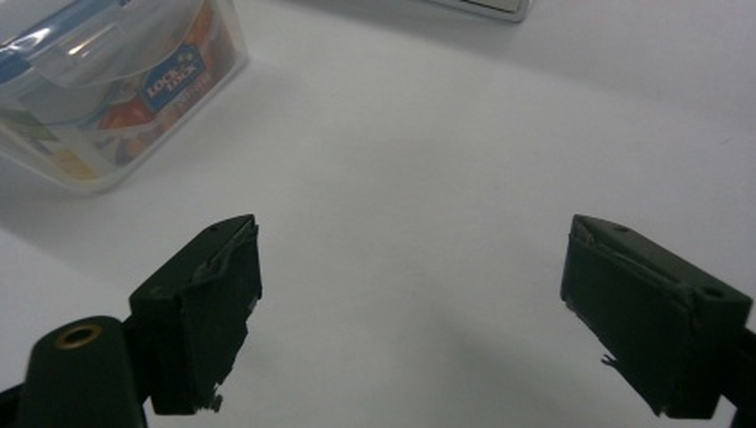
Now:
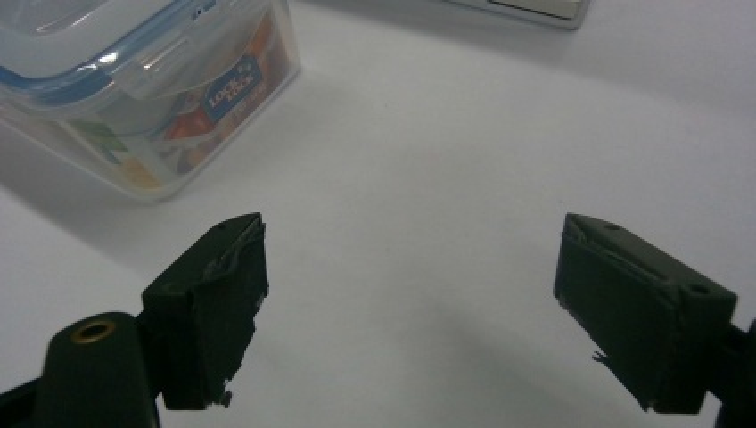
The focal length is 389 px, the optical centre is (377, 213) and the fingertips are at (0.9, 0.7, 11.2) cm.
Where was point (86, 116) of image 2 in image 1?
[7, 103]
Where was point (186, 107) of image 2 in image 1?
[121, 96]
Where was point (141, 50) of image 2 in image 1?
[63, 36]
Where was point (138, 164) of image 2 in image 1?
[71, 155]
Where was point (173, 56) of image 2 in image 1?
[101, 42]
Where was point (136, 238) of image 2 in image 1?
[74, 231]
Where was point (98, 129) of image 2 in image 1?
[23, 117]
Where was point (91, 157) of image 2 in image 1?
[18, 147]
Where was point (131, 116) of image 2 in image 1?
[58, 105]
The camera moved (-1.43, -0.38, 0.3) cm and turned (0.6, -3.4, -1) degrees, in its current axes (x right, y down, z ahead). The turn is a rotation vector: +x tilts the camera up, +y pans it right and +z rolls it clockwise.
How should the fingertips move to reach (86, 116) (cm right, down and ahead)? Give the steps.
In image 1: (7, 103)
Lens distortion: small
Without the rotation = (7, 103) rotated by (-0.6, 3.4, 1) degrees = (51, 107)
Parallax in x = 51 - 86 = -35 px
Pixels from centre = 51 - 377 = -326 px
Depth = (focal length · move right - pixels from centre · move ahead) / parallax = (389 · (-1.43) - (-326) · 0.3) / (-35) = (-556.27 - (-97.8)) / (-35) = -458.47 / (-35) = 13.1 cm
Right of the camera = (x - centre x) · depth / focal length = (86 - 377) · 13.1 / 389 = -9.8 cm
Down from the camera = (y - centre y) · depth / focal length = (116 - 213) · 13.1 / 389 = -3.3 cm
Offset = (right, down, depth) - fingertips = (-9.8, -3.3, 13.1) - (0.9, 0.7, 11.2) = (-10.7, -4.0, 1.9) cm
Is that point where the fingertips would close? no
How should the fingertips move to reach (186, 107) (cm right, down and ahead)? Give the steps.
In image 1: (121, 96)
Lens distortion: small
Without the rotation = (121, 96) rotated by (-0.6, 3.4, 1) degrees = (156, 100)
Parallax in x = 156 - 186 = -30 px
Pixels from centre = 156 - 377 = -221 px
Depth = (focal length · move right - pixels from centre · move ahead) / parallax = (389 · (-1.43) - (-221) · 0.3) / (-30) = (-556.27 - (-66.3)) / (-30) = -489.97 / (-30) = 16.3 cm
Right of the camera = (x - centre x) · depth / focal length = (186 - 377) · 16.3 / 389 = -8.0 cm
Down from the camera = (y - centre y) · depth / focal length = (107 - 213) · 16.3 / 389 = -4.4 cm
Offset = (right, down, depth) - fingertips = (-8.0, -4.4, 16.3) - (0.9, 0.7, 11.2) = (-8.9, -5.1, 5.1) cm
Is that point where the fingertips would close? no
